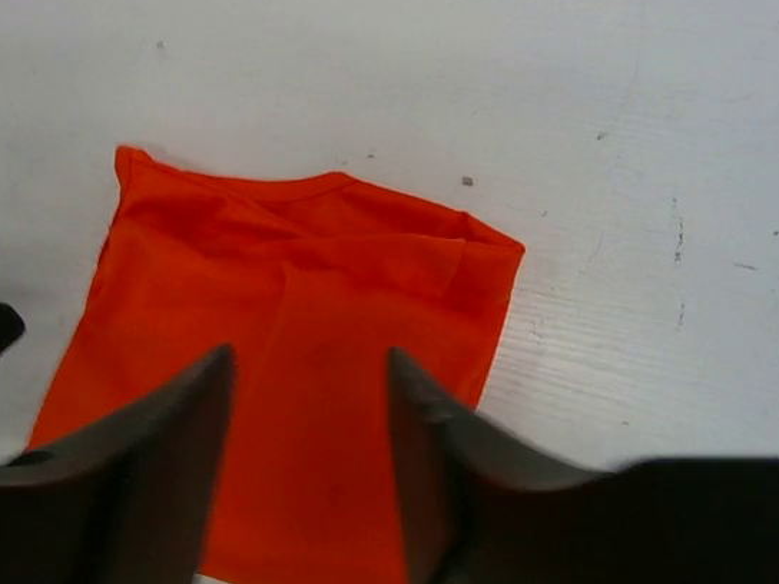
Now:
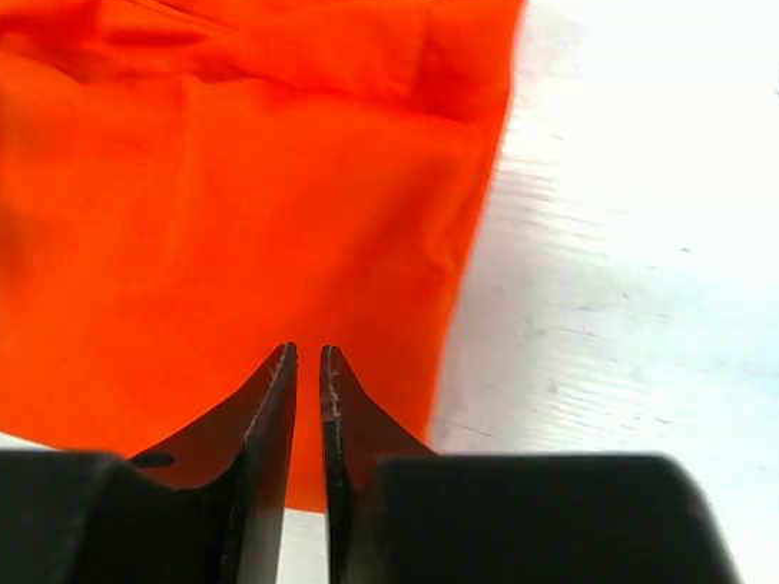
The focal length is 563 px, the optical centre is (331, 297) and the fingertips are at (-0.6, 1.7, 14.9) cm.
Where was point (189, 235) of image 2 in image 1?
[272, 372]
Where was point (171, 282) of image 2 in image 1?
[252, 405]
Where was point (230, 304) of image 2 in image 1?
[297, 425]
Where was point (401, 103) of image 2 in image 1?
[437, 302]
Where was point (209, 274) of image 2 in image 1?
[284, 401]
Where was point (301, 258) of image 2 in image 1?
[356, 398]
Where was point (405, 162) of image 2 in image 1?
[437, 339]
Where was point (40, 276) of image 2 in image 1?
[142, 391]
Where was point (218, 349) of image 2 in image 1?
[282, 460]
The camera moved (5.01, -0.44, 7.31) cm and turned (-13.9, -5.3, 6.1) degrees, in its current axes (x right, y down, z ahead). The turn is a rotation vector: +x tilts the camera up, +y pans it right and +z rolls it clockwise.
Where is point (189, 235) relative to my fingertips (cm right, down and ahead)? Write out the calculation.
Match in image 1: (272, 372)
Lens distortion: small
Without the rotation = (272, 372) rotated by (13.9, 5.3, -6.1) degrees = (326, 238)
Shift in x = 326 − 189 = 137 px
Pixels from centre = 326 − 331 = -5 px
Depth = (focal length × move right − pixels from centre × move ahead) ÷ shift = (563 × 5.01 − (-5) × 7.31) ÷ 137 = (2820.63 − (-36.55)) ÷ 137 = 2857.18 ÷ 137 = 20.9 cm
Right of the camera = (x − centre x) × depth ÷ focal length = (189 − 331) × 20.9 ÷ 563 = -5.3 cm
Down from the camera = (y − centre y) × depth ÷ focal length = (235 − 297) × 20.9 ÷ 563 = -2.3 cm
From the fingertips = (right, down, depth) − fingertips = (-5.3, -2.3, 20.9) − (-0.6, 1.7, 14.9) = (-4.7, -4.0, 6.0) cm
Would the fingertips close on that exact spot? no
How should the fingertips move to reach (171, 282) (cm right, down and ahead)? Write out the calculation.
Match in image 1: (252, 405)
Lens distortion: small
Without the rotation = (252, 405) rotated by (13.9, 5.3, -6.1) degrees = (310, 272)
Shift in x = 310 − 171 = 139 px
Pixels from centre = 310 − 331 = -21 px
Depth = (focal length × move right − pixels from centre × move ahead) ÷ shift = (563 × 5.01 − (-21) × 7.31) ÷ 139 = (2820.63 − (-153.51)) ÷ 139 = 2974.14 ÷ 139 = 21.4 cm
Right of the camera = (x − centre x) × depth ÷ focal length = (171 − 331) × 21.4 ÷ 563 = -6.1 cm
Down from the camera = (y − centre y) × depth ÷ focal length = (282 − 297) × 21.4 ÷ 563 = -0.6 cm
From the fingertips = (right, down, depth) − fingertips = (-6.1, -0.6, 21.4) − (-0.6, 1.7, 14.9) = (-5.5, -2.3, 6.5) cm
Would the fingertips close on that exact spot? no
